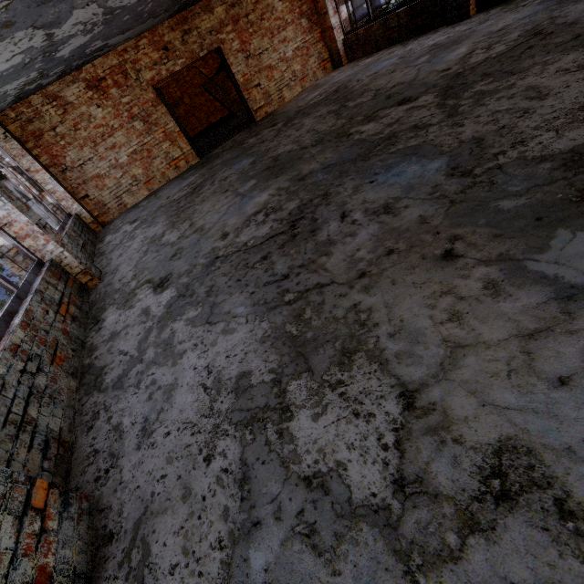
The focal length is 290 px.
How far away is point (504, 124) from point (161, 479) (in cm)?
397

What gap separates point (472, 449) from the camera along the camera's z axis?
45.3 inches

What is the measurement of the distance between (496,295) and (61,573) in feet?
8.31

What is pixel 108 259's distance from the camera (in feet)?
18.7

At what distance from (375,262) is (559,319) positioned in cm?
109

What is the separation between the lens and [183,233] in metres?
4.77

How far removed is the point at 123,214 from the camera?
28.1 feet

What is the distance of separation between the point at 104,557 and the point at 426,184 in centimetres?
337

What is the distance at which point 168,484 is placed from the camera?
1.63 m

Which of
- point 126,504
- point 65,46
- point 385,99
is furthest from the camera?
point 65,46

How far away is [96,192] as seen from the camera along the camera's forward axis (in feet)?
27.9

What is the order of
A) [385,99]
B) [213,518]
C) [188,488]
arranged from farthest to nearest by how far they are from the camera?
[385,99], [188,488], [213,518]

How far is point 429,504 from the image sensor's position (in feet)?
3.58

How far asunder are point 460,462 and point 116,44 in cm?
1052

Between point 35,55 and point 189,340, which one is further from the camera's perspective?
point 35,55

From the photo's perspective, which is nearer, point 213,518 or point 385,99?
point 213,518

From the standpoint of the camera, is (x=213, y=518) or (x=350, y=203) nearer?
(x=213, y=518)

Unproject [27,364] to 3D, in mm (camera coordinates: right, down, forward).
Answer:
(-2193, 602, 2424)

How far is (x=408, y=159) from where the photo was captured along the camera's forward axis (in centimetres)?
312

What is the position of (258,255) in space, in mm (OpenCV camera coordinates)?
(-352, -391, 3086)

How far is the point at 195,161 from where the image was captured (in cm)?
948

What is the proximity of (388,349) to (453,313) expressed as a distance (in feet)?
1.34

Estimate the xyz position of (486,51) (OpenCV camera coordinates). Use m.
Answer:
(2.99, -3.69, 4.48)
